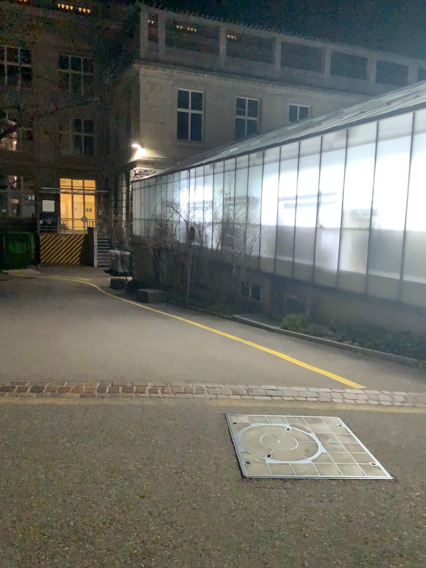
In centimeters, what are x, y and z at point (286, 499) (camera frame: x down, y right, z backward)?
(141, 47, -300)

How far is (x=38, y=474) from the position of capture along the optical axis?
314 centimetres

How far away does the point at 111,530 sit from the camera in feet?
8.58

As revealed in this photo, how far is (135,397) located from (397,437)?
2.41m

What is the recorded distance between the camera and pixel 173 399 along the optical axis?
182 inches

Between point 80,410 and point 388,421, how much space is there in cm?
282

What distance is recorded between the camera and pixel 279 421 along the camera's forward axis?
13.8 feet

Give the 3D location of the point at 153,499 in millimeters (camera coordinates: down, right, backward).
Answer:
(1380, -368, -2934)

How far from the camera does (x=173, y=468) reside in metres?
3.32

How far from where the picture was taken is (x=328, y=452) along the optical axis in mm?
3658

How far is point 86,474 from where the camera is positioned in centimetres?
317

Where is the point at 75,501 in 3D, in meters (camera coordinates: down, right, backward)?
(1.36, -0.83, -2.87)

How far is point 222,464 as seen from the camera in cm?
342

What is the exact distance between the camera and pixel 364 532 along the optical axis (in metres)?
2.72
